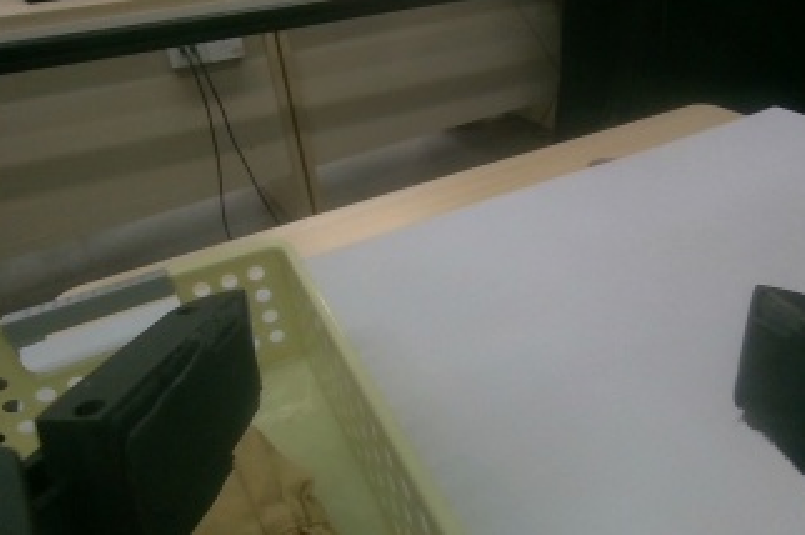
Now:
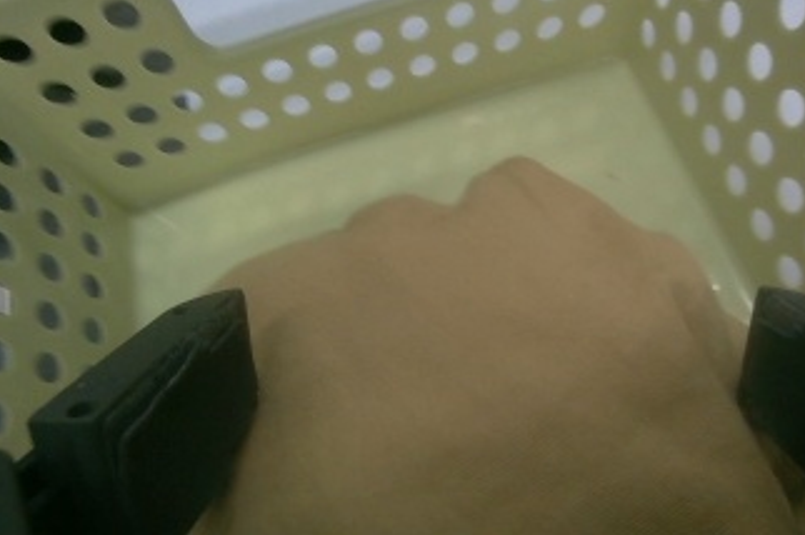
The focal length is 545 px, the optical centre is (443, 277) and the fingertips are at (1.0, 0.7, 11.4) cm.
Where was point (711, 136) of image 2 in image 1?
[348, 411]
